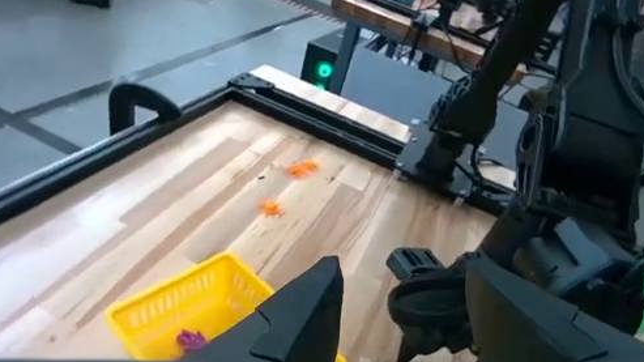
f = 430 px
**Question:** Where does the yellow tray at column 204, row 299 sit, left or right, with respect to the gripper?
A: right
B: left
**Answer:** B: left

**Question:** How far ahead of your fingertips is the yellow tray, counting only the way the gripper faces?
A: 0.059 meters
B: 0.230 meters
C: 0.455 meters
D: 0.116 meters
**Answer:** B: 0.230 meters

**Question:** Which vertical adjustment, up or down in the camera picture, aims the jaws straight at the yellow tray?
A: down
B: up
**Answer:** A: down

